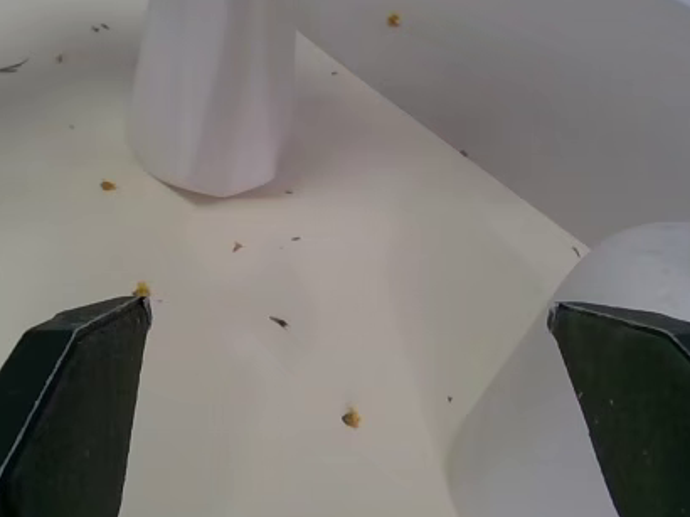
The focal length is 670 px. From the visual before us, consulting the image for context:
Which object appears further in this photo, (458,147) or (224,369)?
(458,147)

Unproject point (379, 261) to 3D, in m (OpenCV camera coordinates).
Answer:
(0.016, 0.001, 0.321)

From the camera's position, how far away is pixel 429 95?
1.421 feet

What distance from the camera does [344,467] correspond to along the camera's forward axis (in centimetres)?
24.4

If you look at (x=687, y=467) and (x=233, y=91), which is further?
(x=233, y=91)

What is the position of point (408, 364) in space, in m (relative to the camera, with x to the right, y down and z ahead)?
(0.026, 0.044, 0.284)

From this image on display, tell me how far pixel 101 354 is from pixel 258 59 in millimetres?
214

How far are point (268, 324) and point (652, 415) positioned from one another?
0.680 ft

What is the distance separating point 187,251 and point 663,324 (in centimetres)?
23.4

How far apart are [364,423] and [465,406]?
1.80 inches

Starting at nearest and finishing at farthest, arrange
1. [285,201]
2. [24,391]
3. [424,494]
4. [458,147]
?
[24,391] < [424,494] < [285,201] < [458,147]

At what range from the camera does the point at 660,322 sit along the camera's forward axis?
88 mm

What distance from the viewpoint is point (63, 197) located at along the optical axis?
293 mm

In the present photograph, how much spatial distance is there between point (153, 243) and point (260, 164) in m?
0.061

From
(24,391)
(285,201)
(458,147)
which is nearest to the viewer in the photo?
(24,391)

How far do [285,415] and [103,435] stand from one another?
176 millimetres

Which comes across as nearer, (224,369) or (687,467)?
(687,467)

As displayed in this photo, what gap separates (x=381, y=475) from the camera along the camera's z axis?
24.7cm

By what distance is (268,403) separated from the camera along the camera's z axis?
0.253m

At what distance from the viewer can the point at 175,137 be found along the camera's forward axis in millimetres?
290

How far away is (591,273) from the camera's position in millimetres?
193

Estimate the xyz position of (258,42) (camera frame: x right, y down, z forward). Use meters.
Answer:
(-0.035, -0.087, 0.267)

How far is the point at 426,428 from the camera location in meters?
0.266
